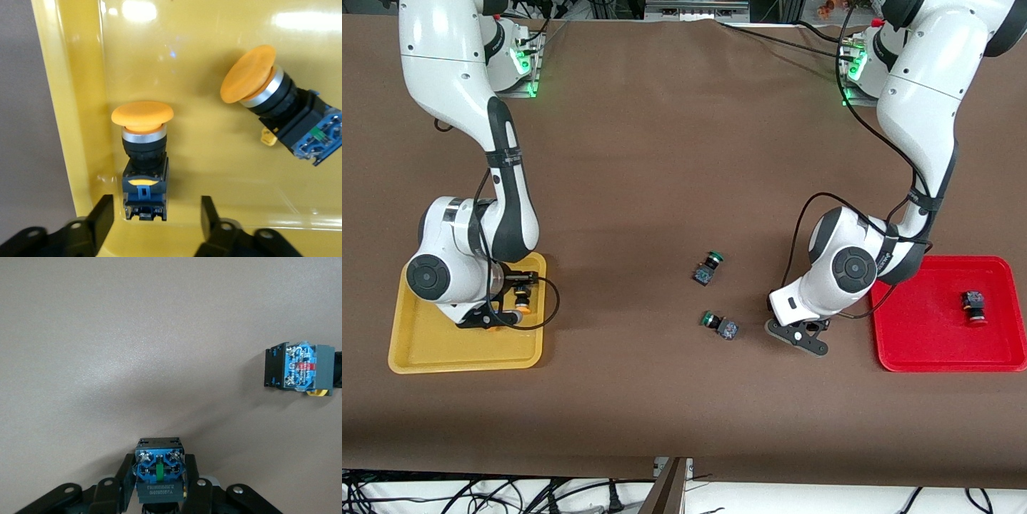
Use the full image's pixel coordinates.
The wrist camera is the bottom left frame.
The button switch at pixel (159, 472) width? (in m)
0.035
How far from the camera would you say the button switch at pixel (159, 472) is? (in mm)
140
